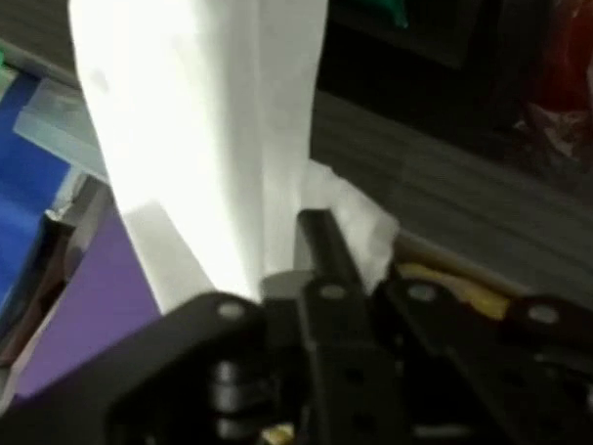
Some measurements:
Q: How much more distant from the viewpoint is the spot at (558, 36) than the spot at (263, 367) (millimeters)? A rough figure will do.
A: 200
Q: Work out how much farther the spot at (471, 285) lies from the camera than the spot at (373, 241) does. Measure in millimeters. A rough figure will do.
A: 43
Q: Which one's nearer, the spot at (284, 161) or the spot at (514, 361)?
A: spot at (514, 361)
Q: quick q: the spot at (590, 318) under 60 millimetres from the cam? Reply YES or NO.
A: NO
